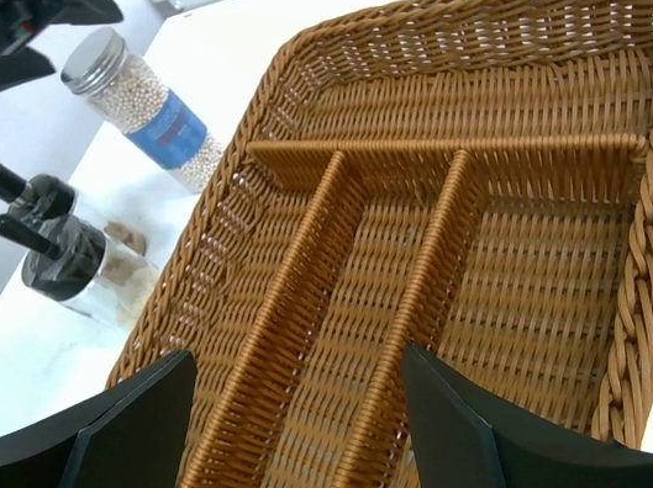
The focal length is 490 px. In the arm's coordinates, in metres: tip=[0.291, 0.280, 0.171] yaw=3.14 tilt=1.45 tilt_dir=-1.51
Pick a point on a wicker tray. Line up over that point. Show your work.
Wicker tray: pixel (454, 174)
Going straight down, the gripper lands at: (438, 455)
Error right in the picture ≈ 0.047 m
Error up in the picture ≈ 0.131 m
Picture right, in the arm's axes = (cos(yaw), sin(yaw)) = (cos(3.14), sin(3.14)) = (-1.000, 0.002)
Picture up, in the arm's axes = (-sin(yaw), cos(yaw)) = (-0.002, -1.000)
Move = error right × picture right + error up × picture up = 0.047 × (-1.000, 0.002) + 0.131 × (-0.002, -1.000) = (-0.047, -0.131) m
New position = tip + move = (0.291, 0.280) + (-0.047, -0.131) = (0.244, 0.149) m
Length of the move = √((-0.047)² + (-0.131)²) = 0.139 m
Lined up to begin with (within 0.02 m)? 0.139 ≥ 0.02, so no
